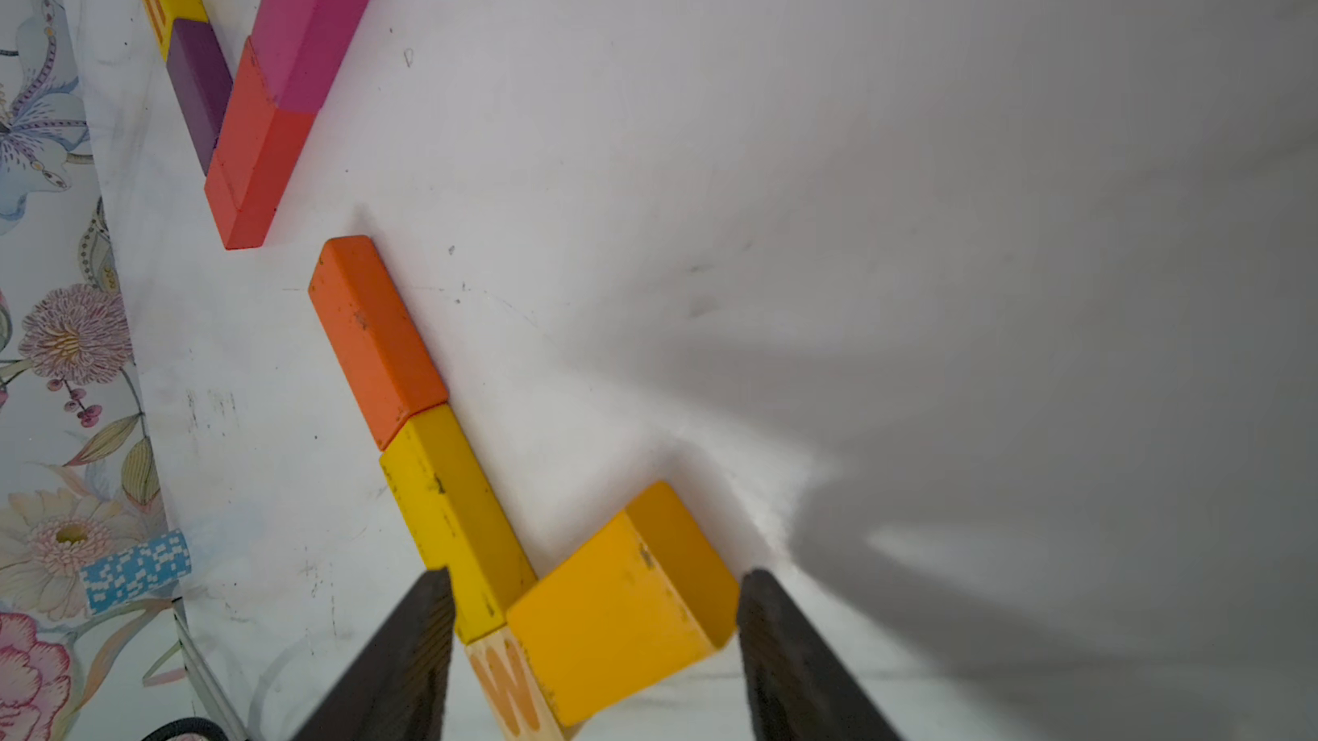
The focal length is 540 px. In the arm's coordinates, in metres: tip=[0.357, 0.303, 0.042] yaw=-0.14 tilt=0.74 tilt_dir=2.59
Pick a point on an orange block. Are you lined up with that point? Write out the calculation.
Orange block: at (376, 338)
Going straight down, the gripper lands at: (642, 564)
Offset right in the picture ≈ -0.096 m
Offset up in the picture ≈ 0.026 m
Picture right, in the arm's axes = (cos(yaw), sin(yaw)) = (cos(-0.14), sin(-0.14)) = (0.990, -0.140)
Picture up, in the arm's axes = (-sin(yaw), cos(yaw)) = (0.140, 0.990)
Move = offset right × picture right + offset up × picture up = -0.096 × (0.990, -0.140) + 0.026 × (0.140, 0.990) = (-0.091, 0.039) m
New position = tip + move = (0.357, 0.303) + (-0.091, 0.039) = (0.266, 0.342) m
Length of the move = √((-0.091)² + 0.039²) = 0.099 m
Lined up (within 0.02 m)? 0.099 ≥ 0.02, so no
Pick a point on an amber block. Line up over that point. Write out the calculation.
Amber block: at (615, 614)
Going straight down, the gripper lands at: (642, 564)
Offset right in the picture ≈ -0.007 m
Offset up in the picture ≈ -0.014 m
Picture right, in the arm's axes = (cos(yaw), sin(yaw)) = (cos(-0.14), sin(-0.14)) = (0.990, -0.140)
Picture up, in the arm's axes = (-sin(yaw), cos(yaw)) = (0.140, 0.990)
Move = offset right × picture right + offset up × picture up = -0.007 × (0.990, -0.140) + (-0.014) × (0.140, 0.990) = (-0.009, -0.013) m
New position = tip + move = (0.357, 0.303) + (-0.009, -0.013) = (0.348, 0.290) m
Length of the move = √((-0.009)² + (-0.013)²) = 0.016 m
Already lined up (within 0.02 m)? 0.016 < 0.02, so yes
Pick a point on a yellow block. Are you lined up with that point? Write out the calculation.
Yellow block: at (455, 513)
Going straight down, the gripper lands at: (642, 564)
Offset right in the picture ≈ -0.062 m
Offset up in the picture ≈ -0.014 m (measured parallel to the ground, though from here the point appears above the landing spot)
Picture right, in the arm's axes = (cos(yaw), sin(yaw)) = (cos(-0.14), sin(-0.14)) = (0.990, -0.140)
Picture up, in the arm's axes = (-sin(yaw), cos(yaw)) = (0.140, 0.990)
Move = offset right × picture right + offset up × picture up = -0.062 × (0.990, -0.140) + (-0.014) × (0.140, 0.990) = (-0.063, -0.005) m
New position = tip + move = (0.357, 0.303) + (-0.063, -0.005) = (0.294, 0.298) m
Length of the move = √((-0.063)² + (-0.005)²) = 0.063 m
Lined up (within 0.02 m)? 0.063 ≥ 0.02, so no
